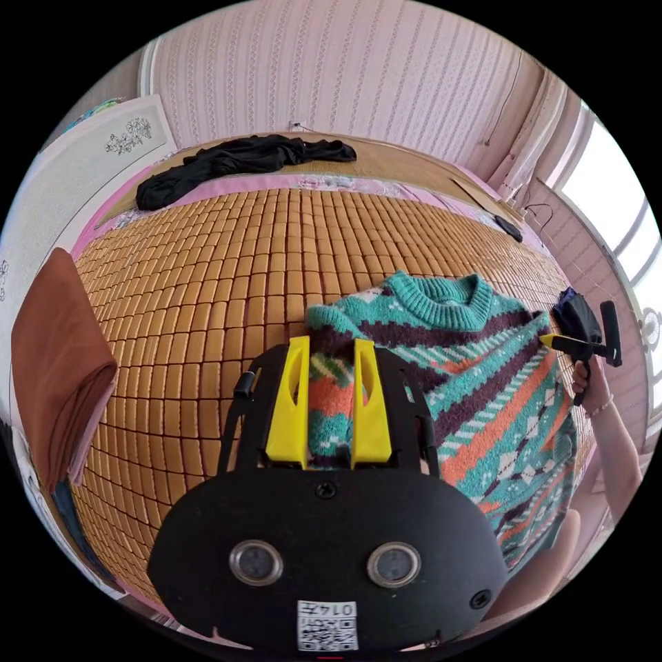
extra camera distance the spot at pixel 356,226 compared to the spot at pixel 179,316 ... 14.0cm.
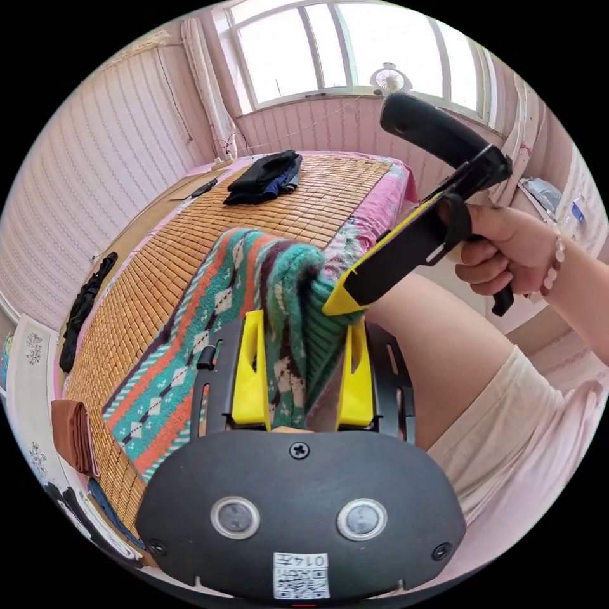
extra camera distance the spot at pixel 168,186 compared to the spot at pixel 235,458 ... 133.4cm.
